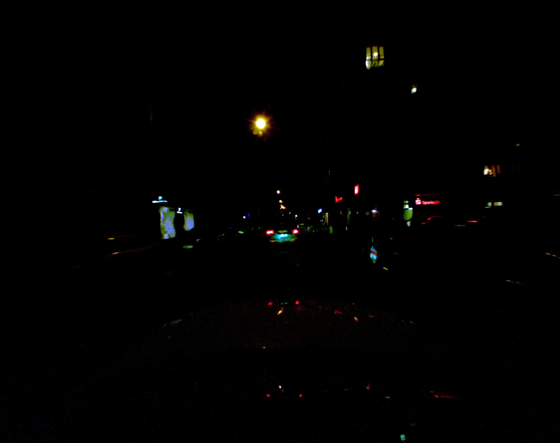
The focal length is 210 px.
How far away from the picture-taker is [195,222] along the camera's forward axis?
2130cm

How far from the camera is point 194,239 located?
38.3ft

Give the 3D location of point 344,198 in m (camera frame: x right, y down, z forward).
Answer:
(7.08, -2.55, 24.32)

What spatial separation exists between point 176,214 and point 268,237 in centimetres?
1015

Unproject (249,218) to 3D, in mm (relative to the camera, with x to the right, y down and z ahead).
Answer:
(-8557, -385, 51894)

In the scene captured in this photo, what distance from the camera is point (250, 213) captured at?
5545 cm

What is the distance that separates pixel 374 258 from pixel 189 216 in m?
19.7

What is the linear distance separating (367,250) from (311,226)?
69.2 ft

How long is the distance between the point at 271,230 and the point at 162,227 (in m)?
10.7

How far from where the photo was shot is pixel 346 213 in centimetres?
3027

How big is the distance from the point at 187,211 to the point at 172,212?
337 centimetres

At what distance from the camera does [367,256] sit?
5271 millimetres

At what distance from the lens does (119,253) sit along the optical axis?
5691mm

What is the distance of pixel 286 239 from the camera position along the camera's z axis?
11.7 meters

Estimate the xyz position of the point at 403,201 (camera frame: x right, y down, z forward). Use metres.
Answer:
(14.34, -2.16, 25.06)

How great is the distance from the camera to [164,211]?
56.8 ft

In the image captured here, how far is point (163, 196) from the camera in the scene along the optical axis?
1442 centimetres
